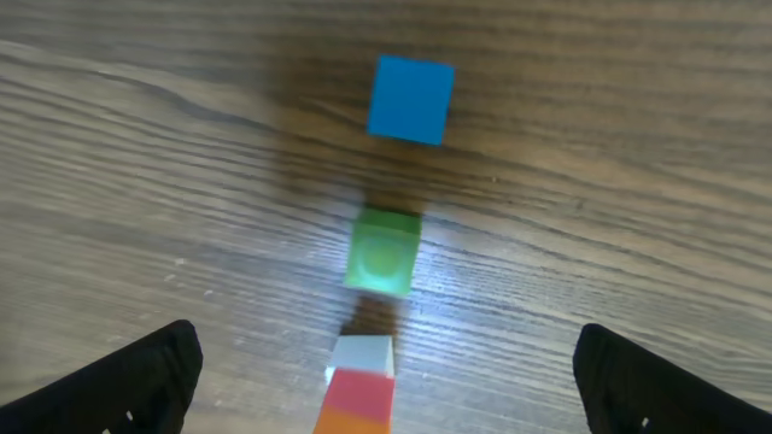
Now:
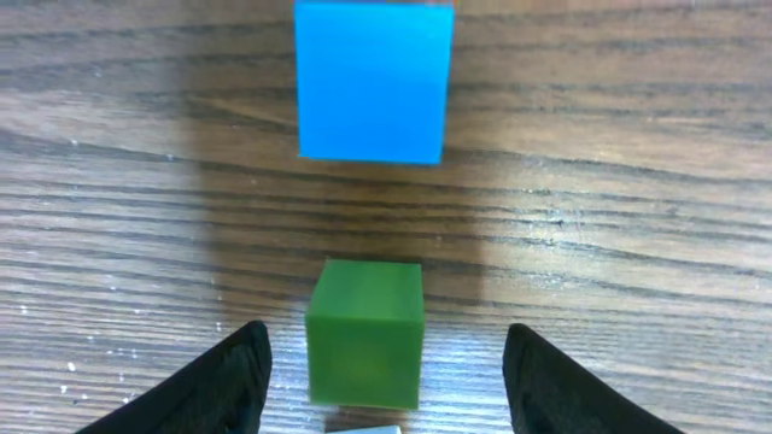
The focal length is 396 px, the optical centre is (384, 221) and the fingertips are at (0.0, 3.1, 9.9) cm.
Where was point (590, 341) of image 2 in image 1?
[525, 288]
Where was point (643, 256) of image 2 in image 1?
[561, 231]
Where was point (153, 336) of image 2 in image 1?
[238, 246]
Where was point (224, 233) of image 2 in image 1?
[303, 182]
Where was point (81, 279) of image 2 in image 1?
[204, 200]
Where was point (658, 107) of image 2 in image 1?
[570, 138]
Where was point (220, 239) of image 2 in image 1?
[299, 185]
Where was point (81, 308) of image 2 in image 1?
[199, 219]
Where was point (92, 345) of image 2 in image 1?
[198, 248]
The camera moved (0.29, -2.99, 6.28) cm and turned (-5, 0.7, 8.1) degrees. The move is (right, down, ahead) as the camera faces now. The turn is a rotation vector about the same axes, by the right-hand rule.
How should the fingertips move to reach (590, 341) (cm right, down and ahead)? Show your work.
Same point in image 1: (525, 288)
Lens distortion: small
With the camera's turn undone = (525, 288) rotated by (5, -0.7, -8.1) degrees = (524, 233)
Parallax in y = 233 - 341 = -108 px
Pixels from centre = 233 - 221 = 12 px
Depth = (focal length * move down - pixels from centre * move ahead) / parallax = (396 * (-2.99) - 12 * 6.28) / (-108) = (-1184.04 - 75.36) / (-108) = -1259.4 / (-108) = 11.7 cm
Right of the camera = (x - centre x) * depth / focal length = (590 - 384) * 11.7 / 396 = 6.1 cm
Down from the camera = (y - centre y) * depth / focal length = (341 - 221) * 11.7 / 396 = 3.5 cm
From the fingertips = (right, down, depth) - fingertips = (6.1, 3.5, 11.7) - (0.0, 3.1, 9.9) = (6.1, 0.4, 1.8) cm
Is that point where the fingertips would close? no
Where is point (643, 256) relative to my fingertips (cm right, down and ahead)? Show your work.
Same point in image 1: (561, 231)
Lens distortion: small
With the camera's turn undone = (561, 231) rotated by (5, -0.7, -8.1) degrees = (553, 172)
Parallax in x = 553 - 643 = -90 px
Pixels from centre = 553 - 384 = 169 px
Depth = (focal length * move right - pixels from centre * move ahead) / parallax = (396 * 0.29 - 169 * 6.28) / (-90) = (114.84 - 1061.32) / (-90) = -946.48 / (-90) = 10.5 cm
Right of the camera = (x - centre x) * depth / focal length = (643 - 384) * 10.5 / 396 = 6.9 cm
Down from the camera = (y - centre y) * depth / focal length = (256 - 221) * 10.5 / 396 = 0.9 cm
From the fingertips = (right, down, depth) - fingertips = (6.9, 0.9, 10.5) - (0.0, 3.1, 9.9) = (6.9, -2.2, 0.6) cm
Is that point where the fingertips would close? no
